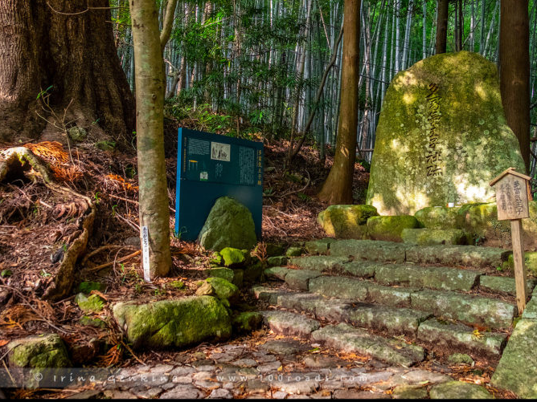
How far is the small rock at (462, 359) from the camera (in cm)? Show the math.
Edges: (447, 357), (474, 362)
Actual size ≈ 17.0 cm
Size in the image = √((474 − 447)² + (362 − 357)²) = 27 px
Focal length ≈ 390 px
Distance from the camera = focal length × actual size ÷ size in the image = 390 × 17.0 ÷ 27 = 245.6 cm
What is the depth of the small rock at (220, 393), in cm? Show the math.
Edges: (208, 395), (233, 396)
Actual size ≈ 13.6 cm
Size in the image = √((233 − 208)² + (396 − 395)²) = 25 px
Distance from the camera = focal length × actual size ÷ size in the image = 390 × 13.6 ÷ 25 = 212.2 cm
